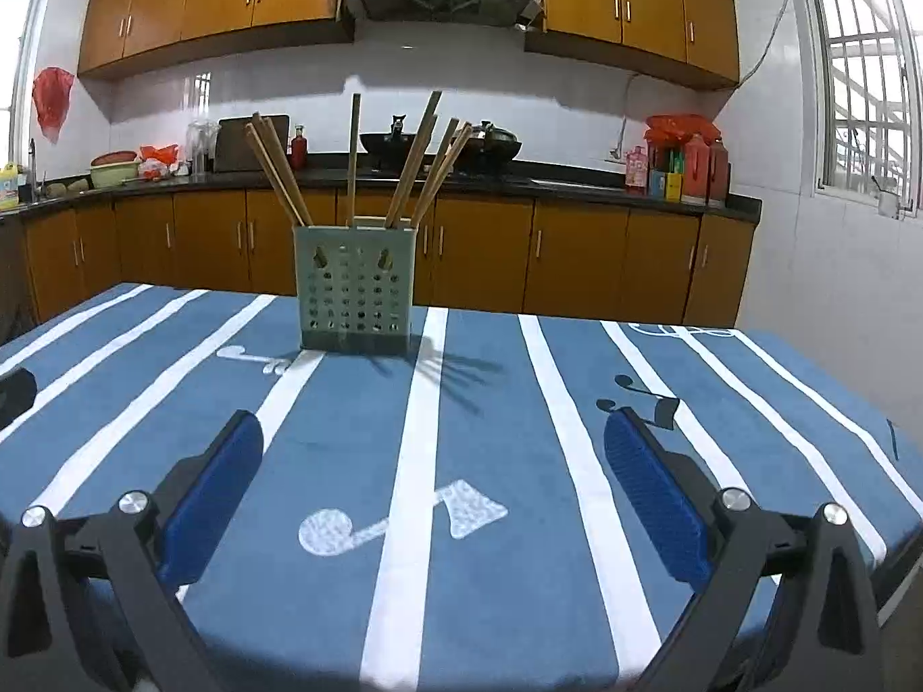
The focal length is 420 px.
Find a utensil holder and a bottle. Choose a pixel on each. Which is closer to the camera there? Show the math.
Utensil holder: at (355, 275), depth ≈ 43.6 cm
Bottle: at (299, 146), depth ≈ 193.6 cm
Comparison: 43.6 < 193.6
Closer to the camera: utensil holder
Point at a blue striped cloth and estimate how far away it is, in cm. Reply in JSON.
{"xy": [434, 531], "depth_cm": 23.3}
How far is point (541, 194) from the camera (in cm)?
154.2
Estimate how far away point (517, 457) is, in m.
0.307
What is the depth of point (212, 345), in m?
0.445
